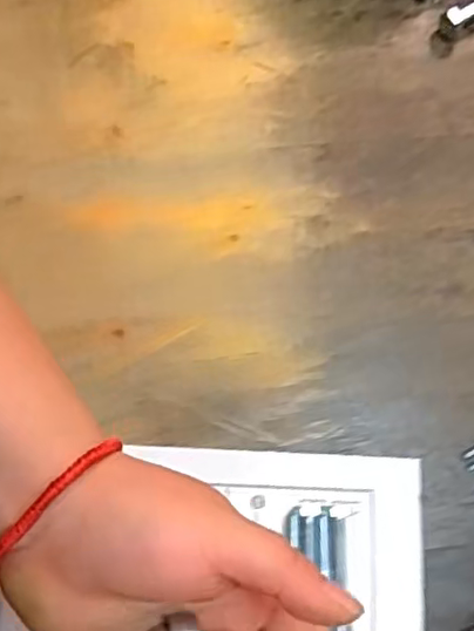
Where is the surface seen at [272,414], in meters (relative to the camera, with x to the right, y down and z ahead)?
(0.019, 0.054, 0.380)

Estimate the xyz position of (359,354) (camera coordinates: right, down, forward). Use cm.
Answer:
(6.7, 2.2, 39.4)

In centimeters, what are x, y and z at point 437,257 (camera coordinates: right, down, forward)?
(11.4, -3.3, 41.3)

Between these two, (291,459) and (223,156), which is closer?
(291,459)

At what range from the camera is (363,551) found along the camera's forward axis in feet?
1.186

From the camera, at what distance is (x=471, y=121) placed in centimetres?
44.1

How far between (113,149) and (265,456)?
20.1cm

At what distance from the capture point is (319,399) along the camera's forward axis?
15.09 inches

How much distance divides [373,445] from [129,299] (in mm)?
155

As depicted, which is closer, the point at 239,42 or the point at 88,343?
the point at 88,343

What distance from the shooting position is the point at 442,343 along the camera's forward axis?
400mm

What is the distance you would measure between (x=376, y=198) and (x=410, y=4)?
0.134 metres

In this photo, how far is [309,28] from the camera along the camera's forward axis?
44.9 centimetres

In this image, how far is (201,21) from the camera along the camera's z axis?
443 millimetres

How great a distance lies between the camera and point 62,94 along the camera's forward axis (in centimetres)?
42.7

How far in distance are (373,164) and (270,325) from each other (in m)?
0.116

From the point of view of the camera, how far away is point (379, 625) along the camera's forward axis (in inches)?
13.91

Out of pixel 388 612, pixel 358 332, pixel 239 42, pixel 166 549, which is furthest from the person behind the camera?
pixel 239 42

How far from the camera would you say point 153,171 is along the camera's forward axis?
1.371 ft

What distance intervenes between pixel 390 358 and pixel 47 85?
0.846ft

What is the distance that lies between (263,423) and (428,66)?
246mm

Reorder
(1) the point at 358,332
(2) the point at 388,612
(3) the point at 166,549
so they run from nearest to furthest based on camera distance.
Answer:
(3) the point at 166,549 → (2) the point at 388,612 → (1) the point at 358,332

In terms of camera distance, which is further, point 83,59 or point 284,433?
point 83,59
